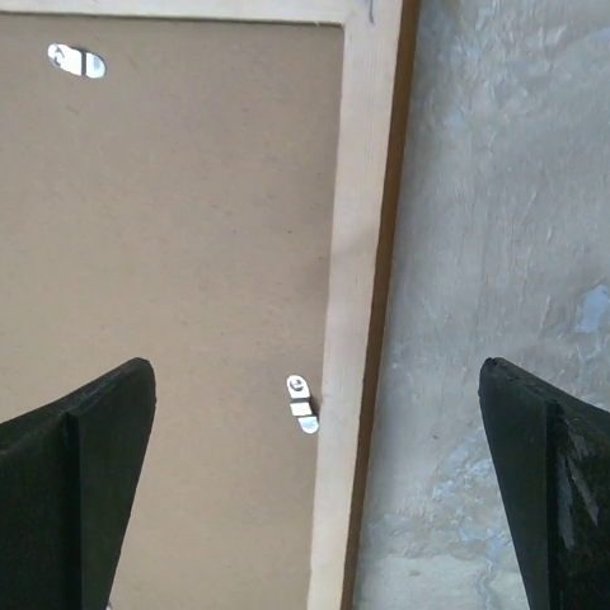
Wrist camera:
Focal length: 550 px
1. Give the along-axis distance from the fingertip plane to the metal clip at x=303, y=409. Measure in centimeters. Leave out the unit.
2.3
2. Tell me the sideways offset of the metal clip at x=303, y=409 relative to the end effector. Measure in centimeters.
left 0.6
